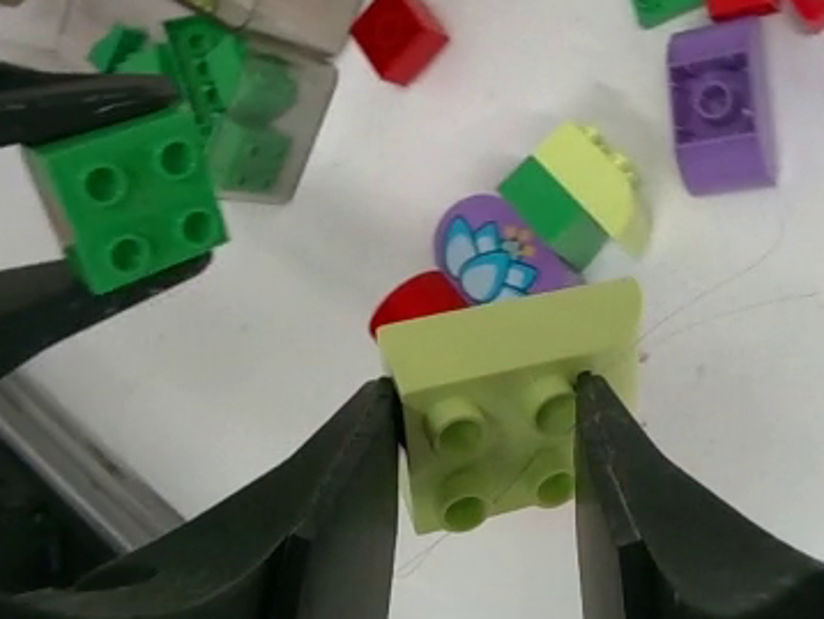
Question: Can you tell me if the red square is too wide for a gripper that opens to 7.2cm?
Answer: no

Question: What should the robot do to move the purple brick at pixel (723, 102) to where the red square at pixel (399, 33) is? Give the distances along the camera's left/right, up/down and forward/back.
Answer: 12.7cm left, 4.3cm up, 6.4cm forward

